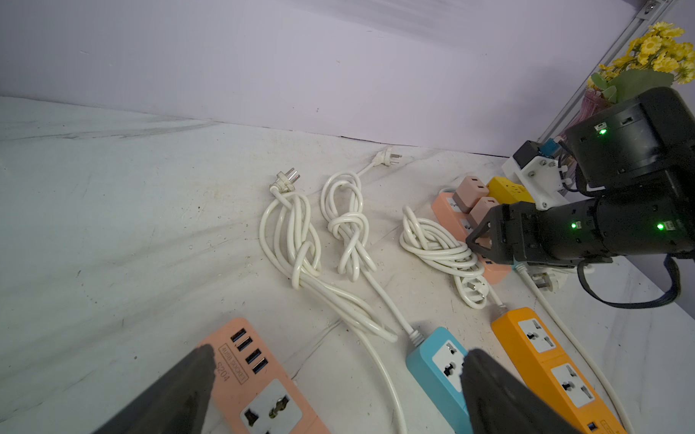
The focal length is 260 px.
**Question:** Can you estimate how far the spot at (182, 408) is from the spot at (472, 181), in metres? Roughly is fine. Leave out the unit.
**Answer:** 0.45

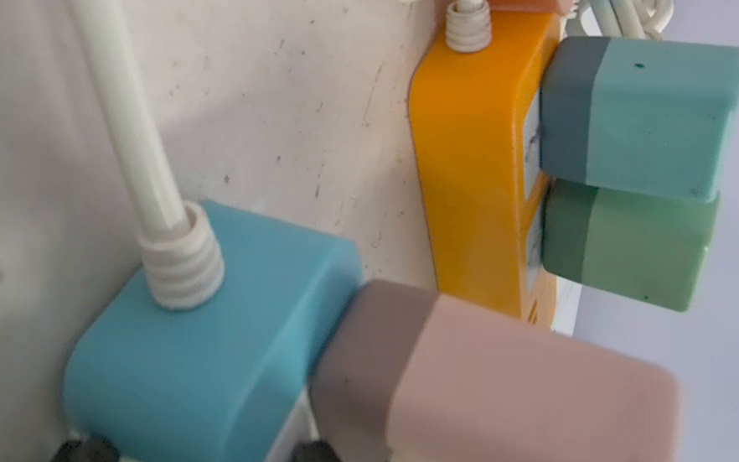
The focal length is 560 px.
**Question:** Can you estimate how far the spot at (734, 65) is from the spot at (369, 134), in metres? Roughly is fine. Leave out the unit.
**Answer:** 0.10

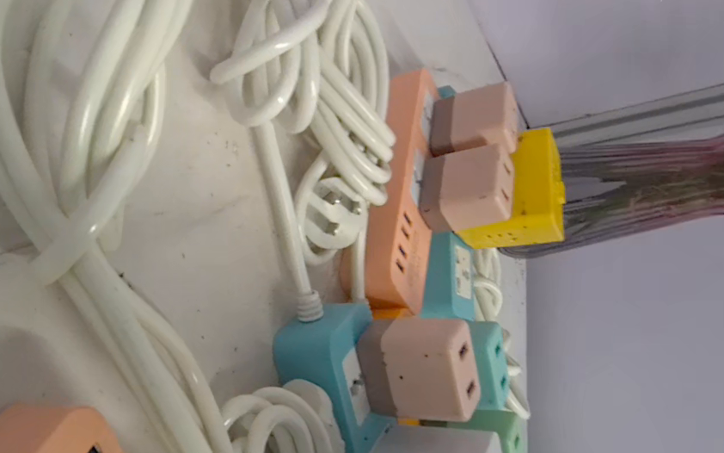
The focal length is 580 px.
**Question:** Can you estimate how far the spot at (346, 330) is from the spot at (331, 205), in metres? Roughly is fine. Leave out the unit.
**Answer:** 0.06

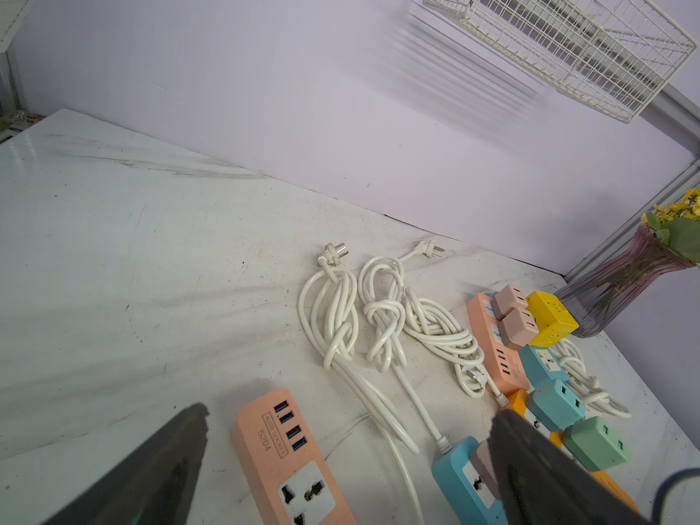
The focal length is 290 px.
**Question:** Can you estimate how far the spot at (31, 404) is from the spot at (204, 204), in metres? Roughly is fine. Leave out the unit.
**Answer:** 0.28

